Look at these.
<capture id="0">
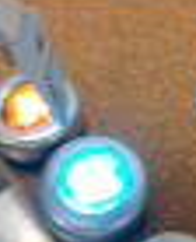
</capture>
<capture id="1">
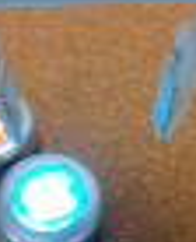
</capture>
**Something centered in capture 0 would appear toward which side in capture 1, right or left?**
Left

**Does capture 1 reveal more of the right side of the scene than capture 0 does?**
Yes

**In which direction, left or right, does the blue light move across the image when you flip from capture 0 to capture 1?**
Left

